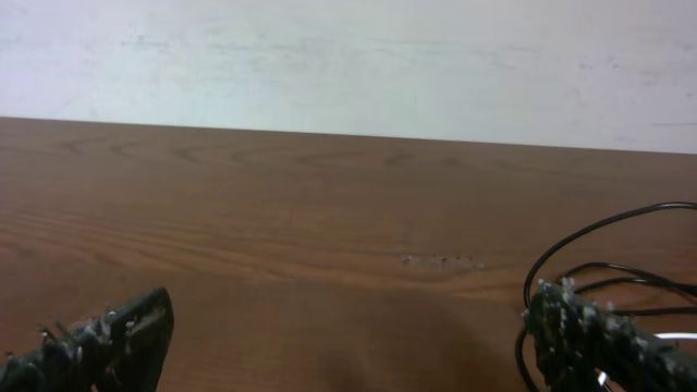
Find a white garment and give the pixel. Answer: Can't see any white garment.
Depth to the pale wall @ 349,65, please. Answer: Roughly 54.8 cm.
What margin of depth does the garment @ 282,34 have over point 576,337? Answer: No garment visible.
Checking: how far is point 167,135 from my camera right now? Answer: Roughly 60.2 cm.
